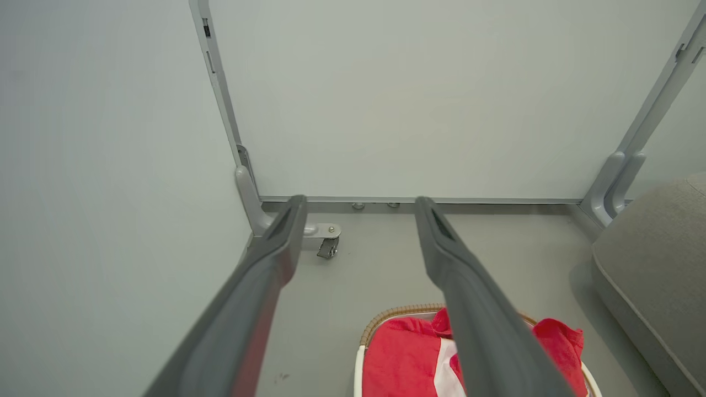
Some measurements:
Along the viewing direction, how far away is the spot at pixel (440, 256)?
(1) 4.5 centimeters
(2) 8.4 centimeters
2
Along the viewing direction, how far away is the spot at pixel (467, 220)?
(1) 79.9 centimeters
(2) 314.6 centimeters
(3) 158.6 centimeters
1
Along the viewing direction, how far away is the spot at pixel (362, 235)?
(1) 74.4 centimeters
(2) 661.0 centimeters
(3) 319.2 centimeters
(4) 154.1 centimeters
1
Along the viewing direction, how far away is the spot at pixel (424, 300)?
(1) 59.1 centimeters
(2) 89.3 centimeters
1
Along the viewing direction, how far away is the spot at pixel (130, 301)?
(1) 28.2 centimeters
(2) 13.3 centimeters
1
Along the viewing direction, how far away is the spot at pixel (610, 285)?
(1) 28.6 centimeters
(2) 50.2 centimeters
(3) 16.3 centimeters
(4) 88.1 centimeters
2
